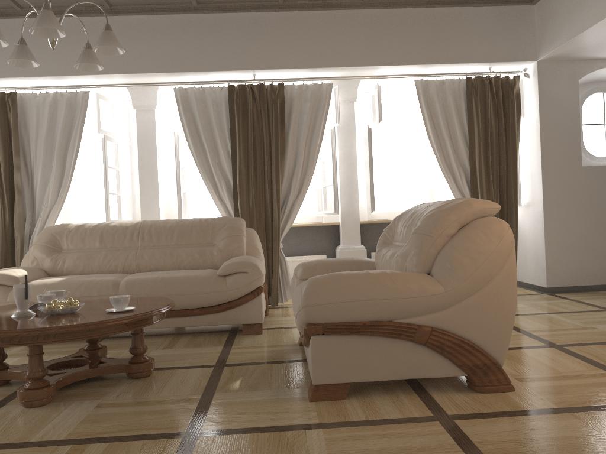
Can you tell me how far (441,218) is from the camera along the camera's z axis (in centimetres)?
254

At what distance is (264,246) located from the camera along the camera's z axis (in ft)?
17.0

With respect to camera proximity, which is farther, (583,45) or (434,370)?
(583,45)

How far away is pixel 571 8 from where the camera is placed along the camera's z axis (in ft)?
14.9

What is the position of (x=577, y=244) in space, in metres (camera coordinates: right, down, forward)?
(2.73, 0.17, 5.21)

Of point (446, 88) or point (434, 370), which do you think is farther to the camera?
point (446, 88)

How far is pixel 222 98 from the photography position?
205 inches

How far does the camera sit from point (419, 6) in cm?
509

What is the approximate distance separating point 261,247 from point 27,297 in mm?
2209

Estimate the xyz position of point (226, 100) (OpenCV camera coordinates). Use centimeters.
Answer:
(-76, -126, 521)

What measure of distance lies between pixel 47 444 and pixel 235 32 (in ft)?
13.3

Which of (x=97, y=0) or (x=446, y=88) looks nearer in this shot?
(x=97, y=0)

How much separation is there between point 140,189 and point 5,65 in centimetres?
167

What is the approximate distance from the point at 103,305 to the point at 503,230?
2177mm

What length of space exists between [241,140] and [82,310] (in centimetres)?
270

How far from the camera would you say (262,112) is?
517 centimetres

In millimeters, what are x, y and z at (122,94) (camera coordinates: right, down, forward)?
(-1976, -1446, 5737)

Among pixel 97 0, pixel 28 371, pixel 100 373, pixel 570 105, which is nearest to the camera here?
pixel 28 371

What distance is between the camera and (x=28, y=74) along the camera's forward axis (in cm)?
494

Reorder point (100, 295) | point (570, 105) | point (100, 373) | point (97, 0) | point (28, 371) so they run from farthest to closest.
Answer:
1. point (570, 105)
2. point (97, 0)
3. point (100, 295)
4. point (100, 373)
5. point (28, 371)

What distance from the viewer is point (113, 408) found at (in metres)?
2.40

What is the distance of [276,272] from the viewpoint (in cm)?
512

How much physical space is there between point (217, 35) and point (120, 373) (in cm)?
338
